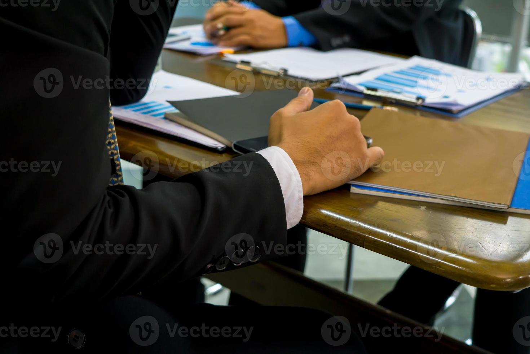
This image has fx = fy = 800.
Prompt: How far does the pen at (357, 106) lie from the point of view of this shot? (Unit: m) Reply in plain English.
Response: Roughly 1.176 m from the viewpoint.

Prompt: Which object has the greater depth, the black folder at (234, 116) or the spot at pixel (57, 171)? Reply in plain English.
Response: The black folder at (234, 116) sits farther back.

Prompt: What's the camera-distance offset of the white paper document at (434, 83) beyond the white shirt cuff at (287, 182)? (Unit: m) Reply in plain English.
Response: 0.415 m.

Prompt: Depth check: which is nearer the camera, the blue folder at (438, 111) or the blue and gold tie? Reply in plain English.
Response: I'd say the blue and gold tie.

